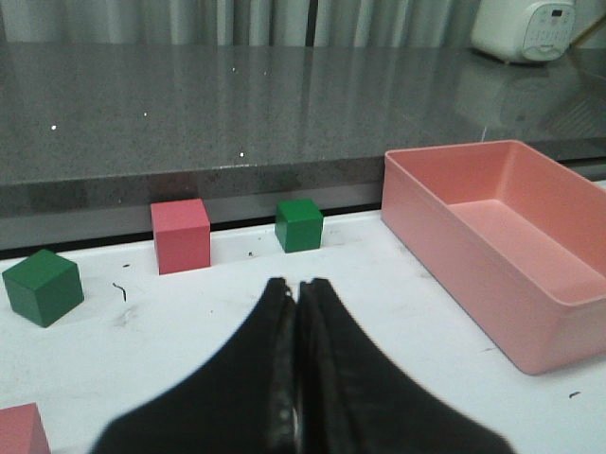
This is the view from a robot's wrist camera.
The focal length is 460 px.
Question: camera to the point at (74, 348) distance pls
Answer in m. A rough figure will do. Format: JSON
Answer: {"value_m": 0.44}

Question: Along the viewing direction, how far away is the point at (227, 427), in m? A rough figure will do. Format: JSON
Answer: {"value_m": 0.06}

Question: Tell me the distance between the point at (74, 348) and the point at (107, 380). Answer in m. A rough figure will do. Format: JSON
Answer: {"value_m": 0.05}

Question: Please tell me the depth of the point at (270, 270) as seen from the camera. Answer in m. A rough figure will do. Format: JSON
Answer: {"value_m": 0.56}

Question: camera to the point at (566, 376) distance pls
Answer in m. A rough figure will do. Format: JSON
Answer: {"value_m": 0.45}

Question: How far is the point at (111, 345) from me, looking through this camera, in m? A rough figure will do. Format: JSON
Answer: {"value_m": 0.44}

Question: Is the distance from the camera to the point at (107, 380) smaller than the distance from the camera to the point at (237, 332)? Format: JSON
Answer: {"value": false}

